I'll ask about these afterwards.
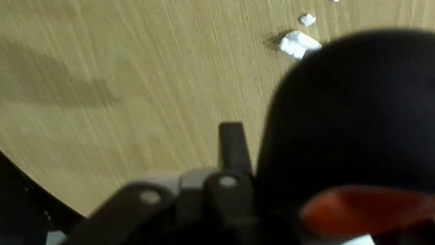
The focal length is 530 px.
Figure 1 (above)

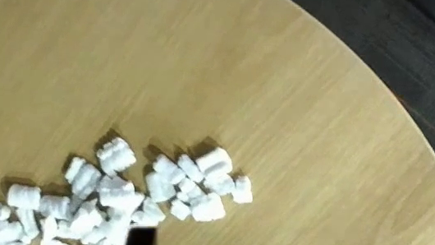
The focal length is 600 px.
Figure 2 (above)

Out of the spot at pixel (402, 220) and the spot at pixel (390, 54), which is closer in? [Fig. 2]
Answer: The spot at pixel (402, 220)
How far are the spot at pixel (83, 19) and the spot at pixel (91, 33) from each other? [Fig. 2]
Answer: ~14 millimetres
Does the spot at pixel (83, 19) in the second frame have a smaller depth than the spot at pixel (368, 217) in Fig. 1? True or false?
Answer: False
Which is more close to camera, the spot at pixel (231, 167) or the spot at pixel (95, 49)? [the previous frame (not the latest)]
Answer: The spot at pixel (231, 167)
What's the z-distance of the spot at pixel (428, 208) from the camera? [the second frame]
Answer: ~533 millimetres
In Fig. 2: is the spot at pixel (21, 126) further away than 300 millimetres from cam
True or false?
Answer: True
